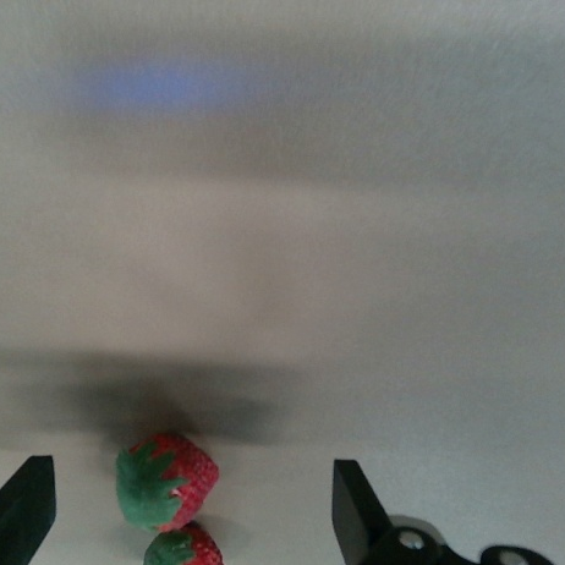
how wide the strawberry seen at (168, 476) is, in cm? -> About 3.3 cm.
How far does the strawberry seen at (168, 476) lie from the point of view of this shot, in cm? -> About 15.5 cm.
